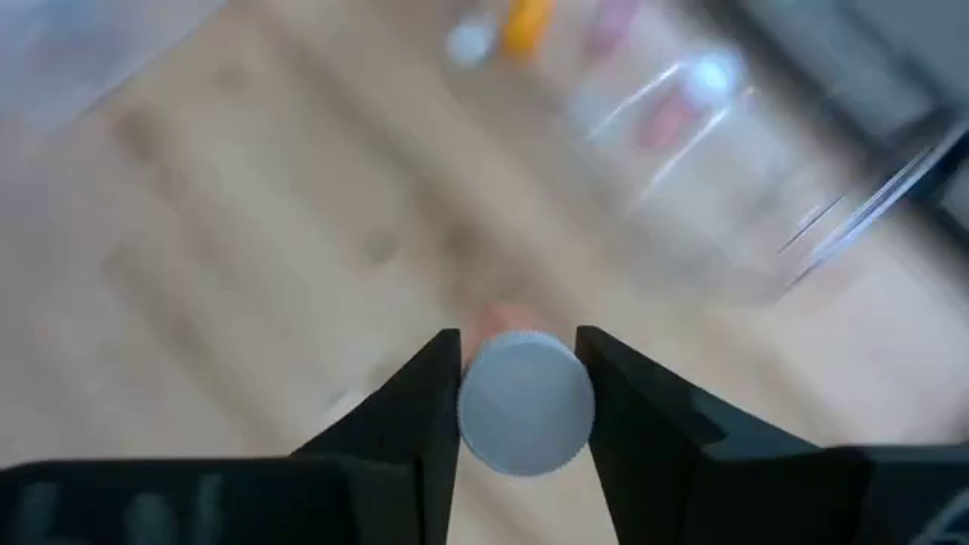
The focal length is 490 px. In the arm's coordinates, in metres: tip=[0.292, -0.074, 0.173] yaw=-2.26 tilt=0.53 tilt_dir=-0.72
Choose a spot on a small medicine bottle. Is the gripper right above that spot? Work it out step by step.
Small medicine bottle: at (524, 401)
Where the gripper would land: (530, 357)
Gap right in the picture ≈ -0.004 m
Gap up in the picture ≈ -0.008 m
Picture right, in the arm's axes = (cos(yaw), sin(yaw)) = (cos(-2.26), sin(-2.26)) = (-0.636, -0.772)
Picture up, in the arm's axes = (-sin(yaw), cos(yaw)) = (0.772, -0.636)
Move = gap right * picture right + gap up * picture up = -0.004 * (-0.636, -0.772) + (-0.008) * (0.772, -0.636) = (-0.004, 0.008) m
Target = tip + move = (0.292, -0.074) + (-0.004, 0.008) = (0.288, -0.066) m
Length of the move = sqrt((-0.004)^2 + 0.008^2) = 0.009 m
Lined up (within 0.02 m)? 0.009 < 0.02, so yes
